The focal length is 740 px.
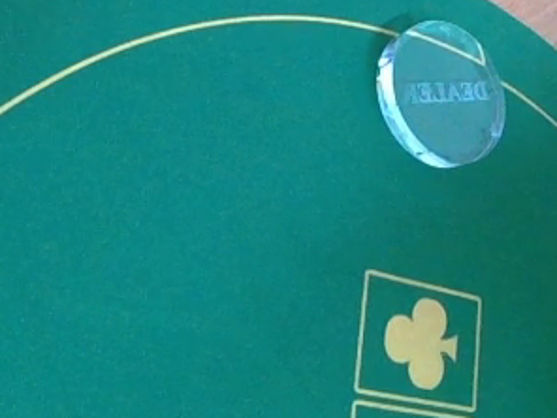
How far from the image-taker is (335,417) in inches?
10.08

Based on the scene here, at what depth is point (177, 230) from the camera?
0.238m

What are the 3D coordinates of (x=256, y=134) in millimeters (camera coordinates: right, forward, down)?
(-8, 258, -26)

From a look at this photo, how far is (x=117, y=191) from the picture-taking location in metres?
0.230

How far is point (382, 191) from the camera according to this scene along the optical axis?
0.281m

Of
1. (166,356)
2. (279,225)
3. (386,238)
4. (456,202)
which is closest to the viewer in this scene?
(166,356)

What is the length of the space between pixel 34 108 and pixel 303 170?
0.096 metres

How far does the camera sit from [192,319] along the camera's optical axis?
0.236 meters

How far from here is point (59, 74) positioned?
22.6cm

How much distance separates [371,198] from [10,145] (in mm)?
131

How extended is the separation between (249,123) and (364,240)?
0.199 feet

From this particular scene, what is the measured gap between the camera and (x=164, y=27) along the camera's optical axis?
0.247 m

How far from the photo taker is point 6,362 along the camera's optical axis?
0.207 meters

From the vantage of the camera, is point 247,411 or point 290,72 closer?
point 247,411

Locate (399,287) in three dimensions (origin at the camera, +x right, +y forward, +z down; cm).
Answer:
(4.5, 27.8, 2.8)

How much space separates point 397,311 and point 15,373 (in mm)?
135

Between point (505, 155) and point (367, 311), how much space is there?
101 mm

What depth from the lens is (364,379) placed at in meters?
0.264

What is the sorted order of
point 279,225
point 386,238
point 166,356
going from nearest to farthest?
point 166,356, point 279,225, point 386,238

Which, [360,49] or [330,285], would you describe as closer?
[330,285]

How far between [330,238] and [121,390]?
0.090 metres

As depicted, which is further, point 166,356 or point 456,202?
point 456,202

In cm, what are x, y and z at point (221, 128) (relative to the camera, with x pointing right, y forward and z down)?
(-2.0, 25.1, -2.8)
